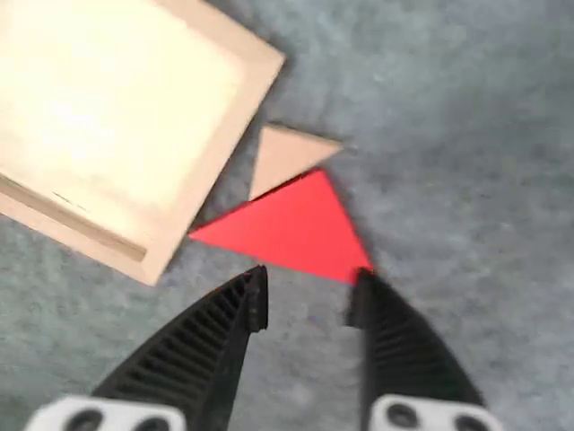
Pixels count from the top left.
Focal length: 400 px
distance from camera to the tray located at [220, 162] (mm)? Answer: 174 millimeters
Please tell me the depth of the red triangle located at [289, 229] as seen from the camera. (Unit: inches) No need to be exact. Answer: 7 inches
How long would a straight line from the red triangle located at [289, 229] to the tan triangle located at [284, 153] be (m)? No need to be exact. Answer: 0.04 meters
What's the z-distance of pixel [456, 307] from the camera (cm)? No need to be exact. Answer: 21 centimeters
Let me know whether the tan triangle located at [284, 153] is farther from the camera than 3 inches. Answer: yes
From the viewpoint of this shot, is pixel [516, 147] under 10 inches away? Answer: yes
